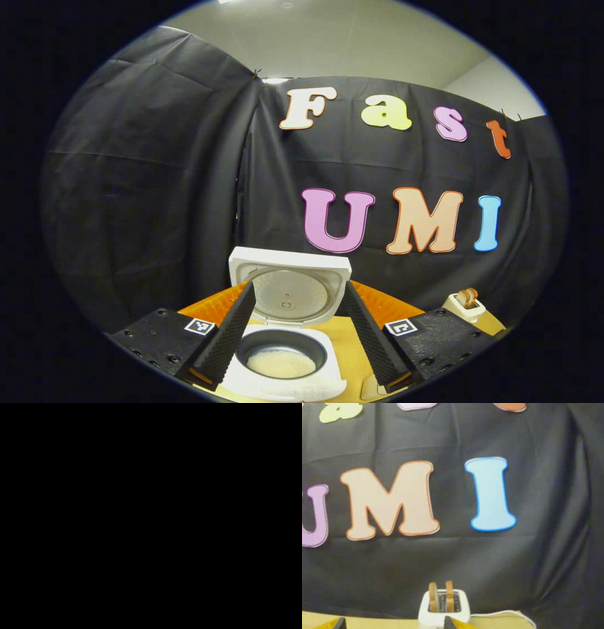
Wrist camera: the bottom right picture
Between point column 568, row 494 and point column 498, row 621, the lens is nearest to point column 498, row 621.
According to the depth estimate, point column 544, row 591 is 76.3 centimeters from the camera.
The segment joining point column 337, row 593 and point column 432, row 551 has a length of 46.7 centimeters.
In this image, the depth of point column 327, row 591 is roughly 73.1 centimeters.
